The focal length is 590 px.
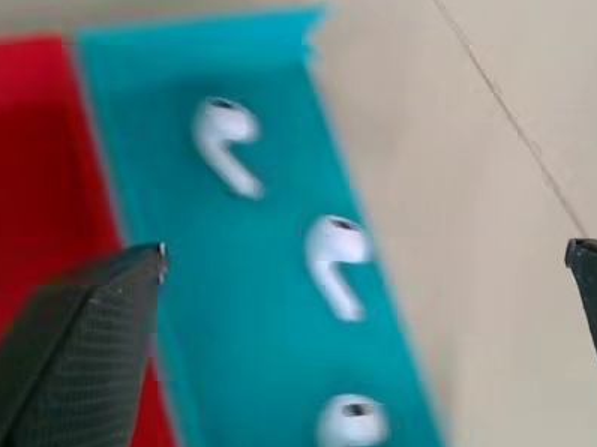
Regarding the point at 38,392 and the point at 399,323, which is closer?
the point at 38,392

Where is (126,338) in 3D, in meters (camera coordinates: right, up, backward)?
(-0.024, -0.016, -0.085)

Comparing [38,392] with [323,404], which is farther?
[323,404]

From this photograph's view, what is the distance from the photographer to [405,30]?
266 millimetres

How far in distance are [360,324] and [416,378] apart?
0.027 m

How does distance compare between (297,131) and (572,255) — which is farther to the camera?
(297,131)

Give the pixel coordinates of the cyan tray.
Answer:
[273, 347]

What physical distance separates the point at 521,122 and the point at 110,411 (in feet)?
0.783

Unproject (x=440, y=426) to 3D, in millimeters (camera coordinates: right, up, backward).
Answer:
(49, -70, -202)

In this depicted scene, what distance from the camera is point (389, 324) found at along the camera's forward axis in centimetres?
21.2

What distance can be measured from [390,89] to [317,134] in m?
0.046

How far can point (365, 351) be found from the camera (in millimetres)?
206

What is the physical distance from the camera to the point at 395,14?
267 mm

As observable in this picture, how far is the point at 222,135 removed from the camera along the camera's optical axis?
0.680 feet

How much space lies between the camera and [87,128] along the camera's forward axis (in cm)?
18.6

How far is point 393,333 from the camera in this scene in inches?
8.30

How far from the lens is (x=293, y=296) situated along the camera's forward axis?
0.206 m

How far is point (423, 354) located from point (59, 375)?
0.165 m
